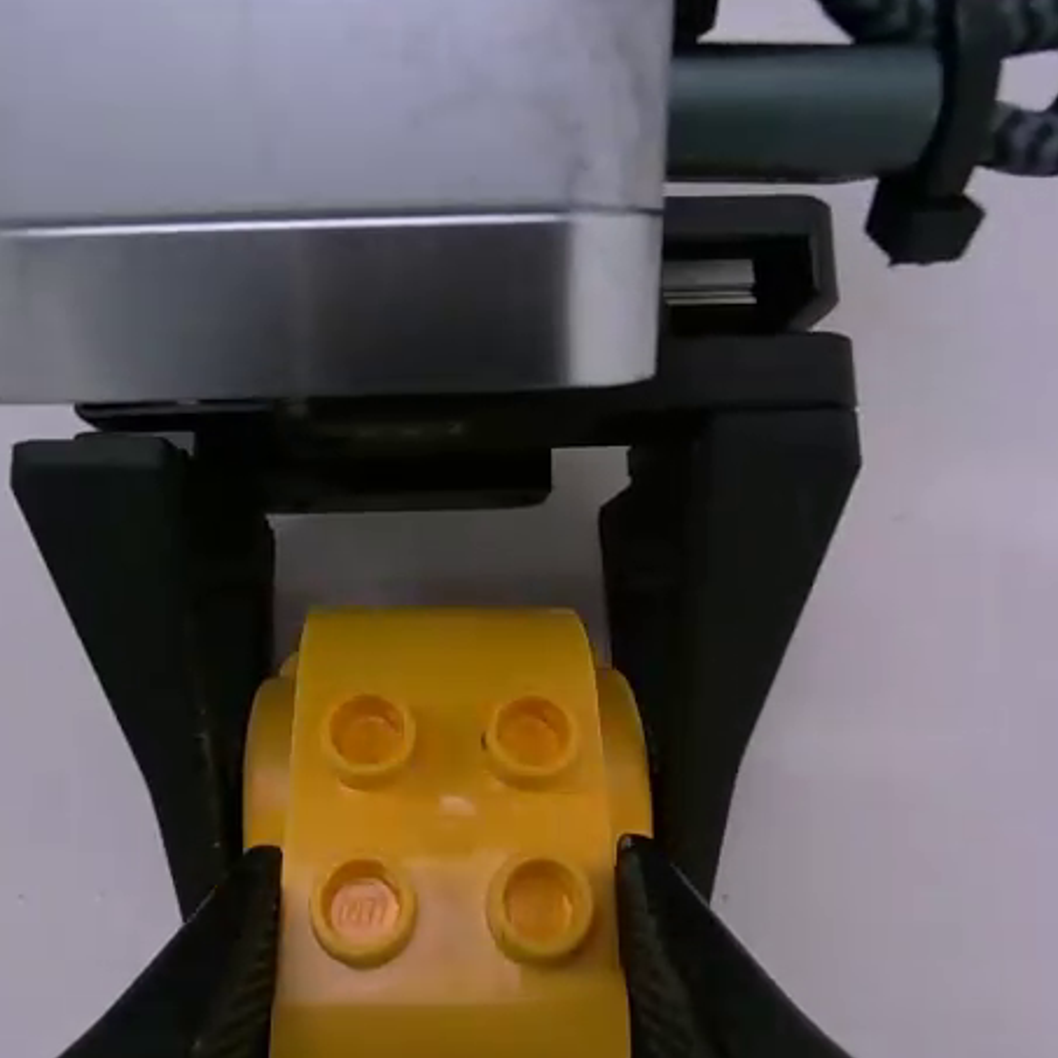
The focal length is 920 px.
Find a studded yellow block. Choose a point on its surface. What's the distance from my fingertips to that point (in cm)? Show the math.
Where the fingertips would meet: at (448, 895), depth ≈ 9.5 cm
Studded yellow block: at (447, 760), depth ≈ 9.3 cm
Ahead = object depth − fingertip depth = 9.3 − 9.5 = -0.2 cm
Right of the fingertips ≈ 0.0 cm
Down from the fingertips ≈ -1.5 cm
Distance = √(ahead² + right² + down²) = √((-0.2)² + 0.0² + (-1.5)²) = 1.5 cm
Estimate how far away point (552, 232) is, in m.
0.07
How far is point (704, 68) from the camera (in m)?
0.08
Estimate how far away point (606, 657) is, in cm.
16.8
